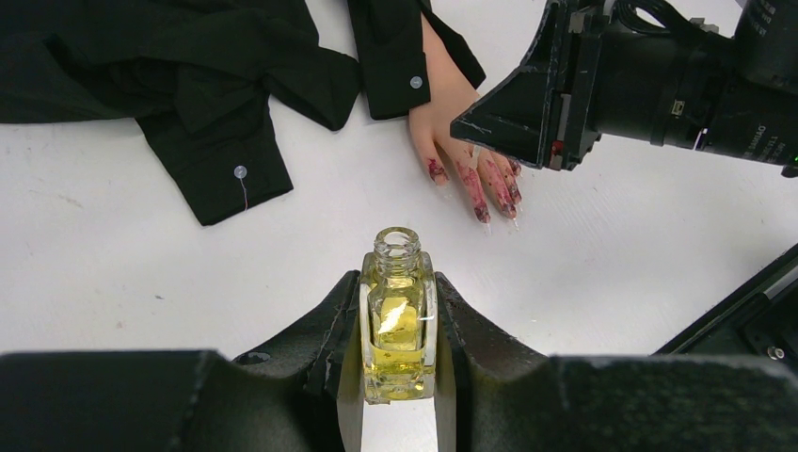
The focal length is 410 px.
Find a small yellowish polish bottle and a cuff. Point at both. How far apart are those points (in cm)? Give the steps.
Small yellowish polish bottle: pixel (397, 278), depth: about 11.7 cm
Cuff: pixel (394, 79), depth: about 40.4 cm
Gap in the image plane: about 16.3 cm
Depth gap = 40.4 - 11.7 = 28.7 cm
Total distance = sqrt(gap in the image plane^2 + depth gap^2) = sqrt(16.3^2 + 28.7^2) = 33.0 cm
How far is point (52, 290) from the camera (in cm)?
33.3
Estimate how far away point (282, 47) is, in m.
0.39
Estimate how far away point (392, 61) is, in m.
0.40
